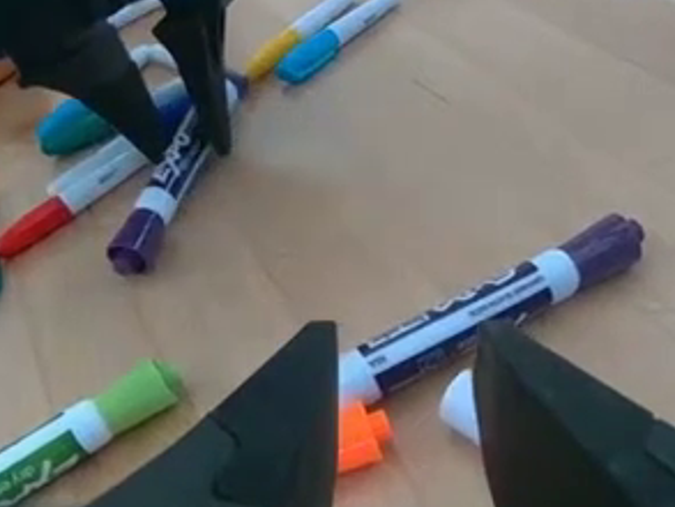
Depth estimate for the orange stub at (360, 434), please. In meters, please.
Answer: About 0.223 meters.
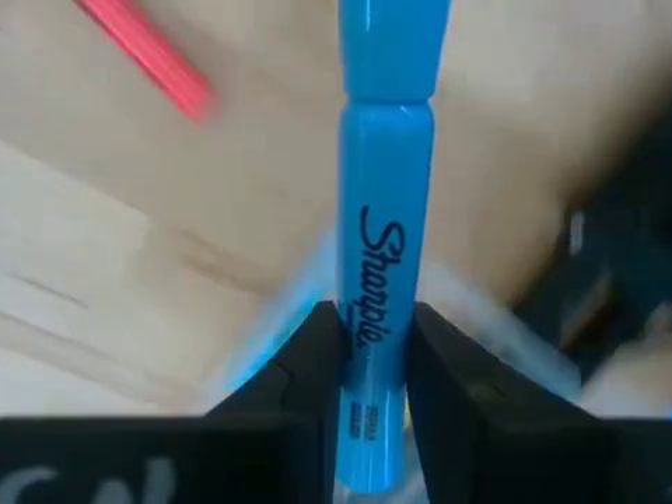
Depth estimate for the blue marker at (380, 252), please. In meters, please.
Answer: About 0.082 meters.
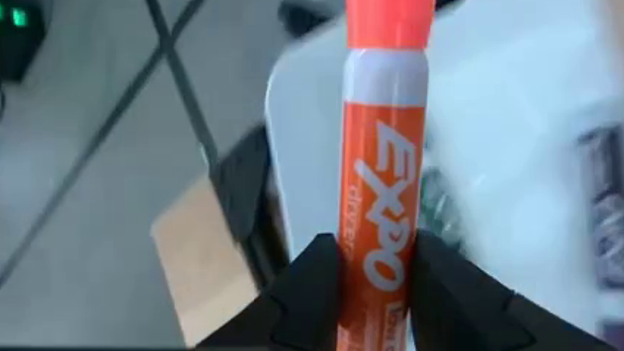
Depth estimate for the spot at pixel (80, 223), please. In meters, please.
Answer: About 2.388 meters.
